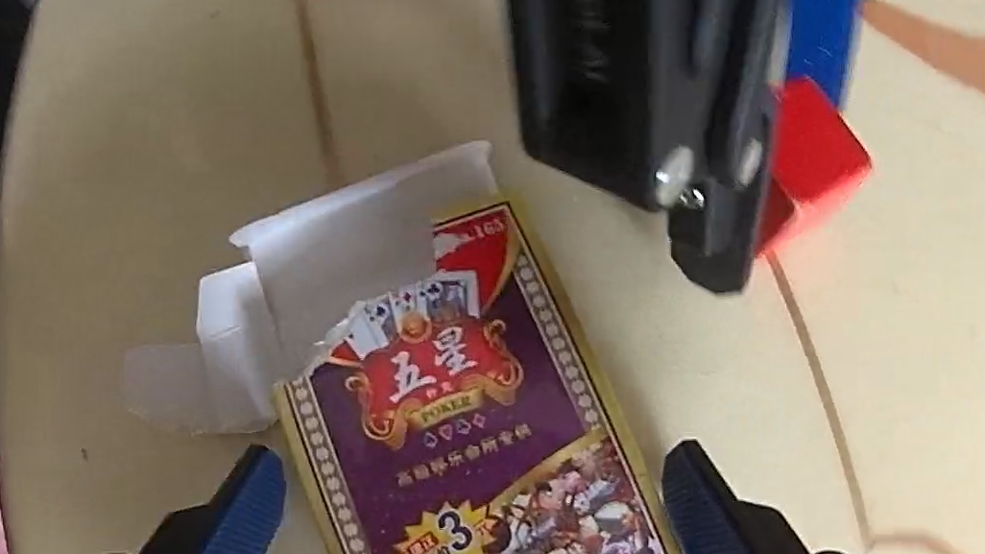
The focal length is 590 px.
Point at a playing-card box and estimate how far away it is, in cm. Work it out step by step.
Location: (481, 492)
Endpoints: (319, 520), (609, 394)
Apparent size = sqrt((609 - 319)^2 + (520 - 394)^2) = 316 px
Actual size ≈ 6.3 cm
Depth = focal length * actual size / apparent size = 590 * 6.3 / 316 = 11.8 cm
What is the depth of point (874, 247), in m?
0.147
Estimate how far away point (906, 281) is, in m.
0.144
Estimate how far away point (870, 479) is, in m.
0.127
